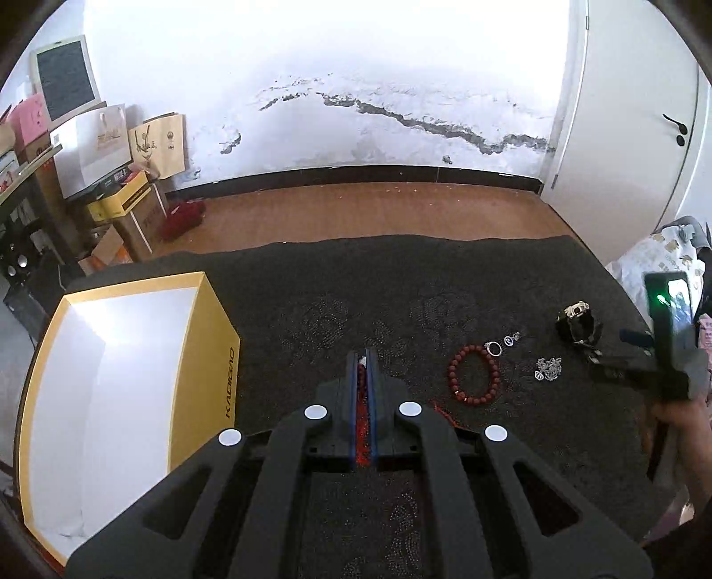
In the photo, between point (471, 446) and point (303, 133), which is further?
point (303, 133)

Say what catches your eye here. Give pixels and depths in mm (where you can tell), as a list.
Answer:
- red bracelet (474, 374)
- silver chain (549, 369)
- watch (578, 322): 289 mm
- box (133, 379): 202 mm
- bench (311, 285): 350 mm
- ring (493, 348)

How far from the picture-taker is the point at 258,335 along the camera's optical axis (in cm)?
29.6

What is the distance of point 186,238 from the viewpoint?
115.7cm

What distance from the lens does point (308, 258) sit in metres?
0.38

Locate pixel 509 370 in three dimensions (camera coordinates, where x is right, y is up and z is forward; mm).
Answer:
(172, -93, 265)

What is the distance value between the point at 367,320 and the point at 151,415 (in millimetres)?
256

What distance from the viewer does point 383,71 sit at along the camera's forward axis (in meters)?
1.03

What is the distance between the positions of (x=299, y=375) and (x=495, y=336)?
23.0cm

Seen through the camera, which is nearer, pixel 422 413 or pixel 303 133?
pixel 422 413

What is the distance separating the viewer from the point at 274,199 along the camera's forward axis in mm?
1358

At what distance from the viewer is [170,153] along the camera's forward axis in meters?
1.04

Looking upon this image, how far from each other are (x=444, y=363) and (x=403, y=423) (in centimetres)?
22.5

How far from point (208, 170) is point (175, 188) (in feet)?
0.86

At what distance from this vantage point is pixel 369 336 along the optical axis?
298 mm

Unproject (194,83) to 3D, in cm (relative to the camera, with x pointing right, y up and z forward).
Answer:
(-81.9, 103.6, 89.8)

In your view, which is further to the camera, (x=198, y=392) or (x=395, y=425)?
(x=198, y=392)

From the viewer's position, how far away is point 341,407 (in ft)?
0.25
